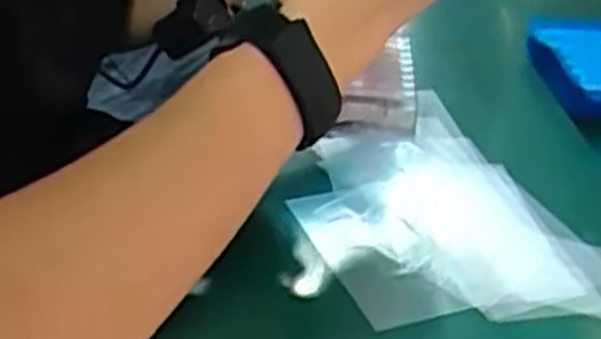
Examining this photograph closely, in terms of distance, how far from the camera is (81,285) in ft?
1.06

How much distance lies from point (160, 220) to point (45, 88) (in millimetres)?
280

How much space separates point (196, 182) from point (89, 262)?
0.05 m

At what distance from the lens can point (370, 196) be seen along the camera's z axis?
0.47 meters

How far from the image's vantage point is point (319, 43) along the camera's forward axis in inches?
14.55

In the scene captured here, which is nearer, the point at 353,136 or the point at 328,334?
the point at 328,334

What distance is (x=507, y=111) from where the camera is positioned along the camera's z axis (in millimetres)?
1217

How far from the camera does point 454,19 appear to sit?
41.23 inches

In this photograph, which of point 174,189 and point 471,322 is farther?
point 471,322

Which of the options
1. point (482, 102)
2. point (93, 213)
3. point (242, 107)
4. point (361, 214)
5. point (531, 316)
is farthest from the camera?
point (482, 102)

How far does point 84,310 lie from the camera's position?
0.33 metres

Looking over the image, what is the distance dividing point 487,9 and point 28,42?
0.68 meters

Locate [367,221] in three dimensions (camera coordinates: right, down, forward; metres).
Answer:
(0.034, 0.027, 0.456)

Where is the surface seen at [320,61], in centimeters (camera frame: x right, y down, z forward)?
(0.8, -4.6, 37.9)

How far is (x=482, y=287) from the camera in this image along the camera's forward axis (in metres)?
0.41

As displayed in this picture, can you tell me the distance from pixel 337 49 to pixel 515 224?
135 millimetres

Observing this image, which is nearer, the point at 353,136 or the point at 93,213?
the point at 93,213

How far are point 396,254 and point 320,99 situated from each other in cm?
9.5

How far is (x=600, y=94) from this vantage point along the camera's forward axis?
1.817ft

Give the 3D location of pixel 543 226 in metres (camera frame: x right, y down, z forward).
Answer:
(0.123, 0.029, 0.452)

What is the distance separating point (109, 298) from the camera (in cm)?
33.2

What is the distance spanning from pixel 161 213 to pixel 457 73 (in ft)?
2.85

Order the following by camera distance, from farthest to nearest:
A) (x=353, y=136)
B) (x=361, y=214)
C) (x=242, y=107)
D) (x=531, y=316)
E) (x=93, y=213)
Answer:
1. (x=353, y=136)
2. (x=361, y=214)
3. (x=531, y=316)
4. (x=242, y=107)
5. (x=93, y=213)
